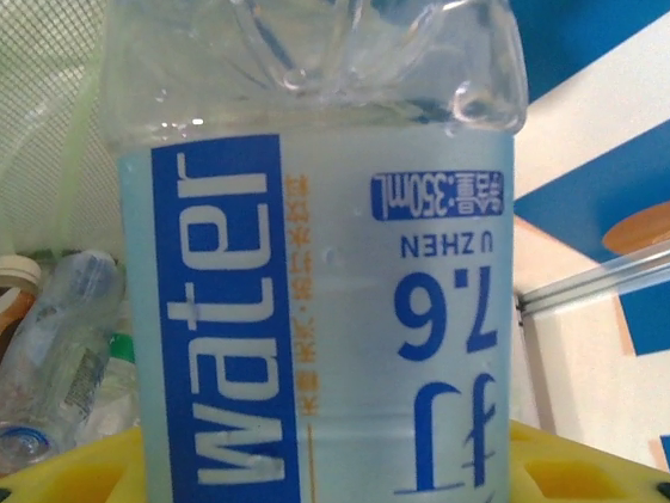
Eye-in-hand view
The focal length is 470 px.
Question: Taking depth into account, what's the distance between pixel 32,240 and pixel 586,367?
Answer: 76.6 cm

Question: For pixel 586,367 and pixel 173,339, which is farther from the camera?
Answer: Pixel 586,367

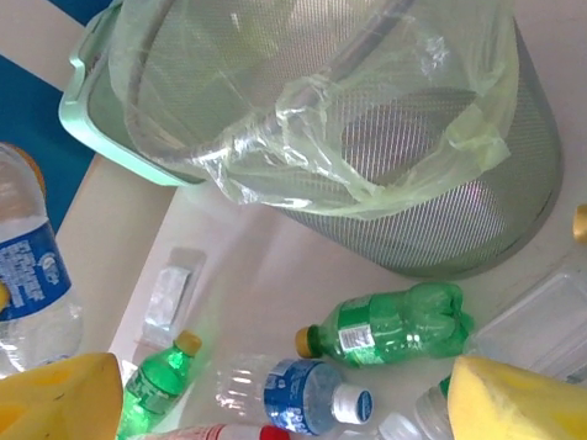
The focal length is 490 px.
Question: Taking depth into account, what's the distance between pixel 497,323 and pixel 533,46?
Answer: 29.8 cm

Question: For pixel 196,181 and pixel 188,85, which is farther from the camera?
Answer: Pixel 196,181

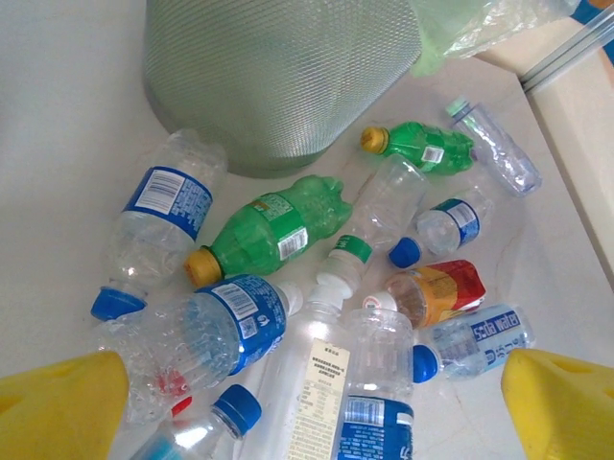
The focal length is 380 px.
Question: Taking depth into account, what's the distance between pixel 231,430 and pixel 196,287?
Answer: 10.3 cm

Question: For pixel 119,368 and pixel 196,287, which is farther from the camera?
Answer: Pixel 196,287

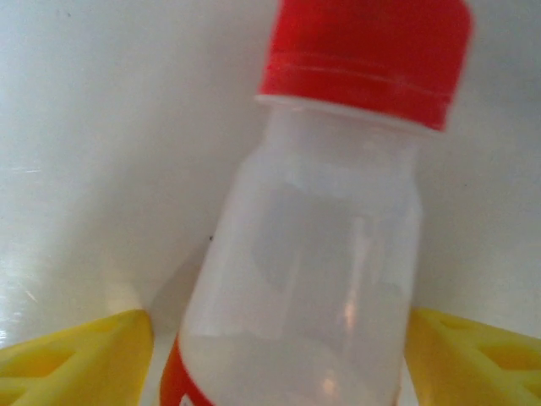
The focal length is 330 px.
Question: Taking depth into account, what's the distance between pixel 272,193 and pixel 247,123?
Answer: 1.6 cm

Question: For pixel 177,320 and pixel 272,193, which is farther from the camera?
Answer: Pixel 177,320

